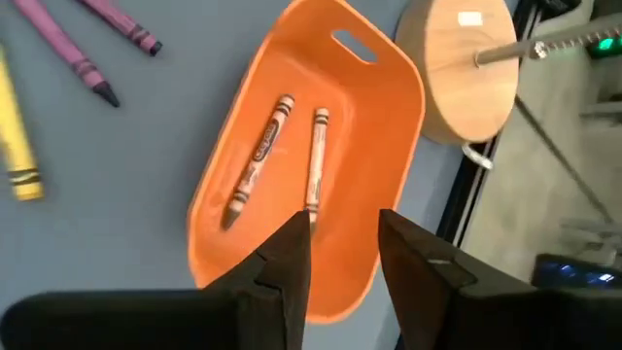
### Which is the more distant of pixel [540, 187] and the orange tray at [293, 175]?
(A) pixel [540, 187]
(B) the orange tray at [293, 175]
A

### As seen in the photo, which lies farther from the camera: pixel [476, 309] or pixel [201, 55]?
(A) pixel [476, 309]
(B) pixel [201, 55]
B

### Next: depth of pixel [65, 175] minus depth of pixel [543, 324].
(A) 5.8 cm
(B) 11.0 cm
(C) 3.0 cm
B

### does pixel [149, 197] sit further than 26 cm away from the lens
(A) Yes
(B) No
B

### Between pixel [540, 187] and the orange tray at [293, 175], how far is it?
(A) 169.5 cm
(B) 108.3 cm
(C) 265.3 cm
C

### please estimate depth for pixel [135, 59]
(A) 25.2 cm
(B) 60.3 cm
(C) 39.0 cm
(D) 16.3 cm
D

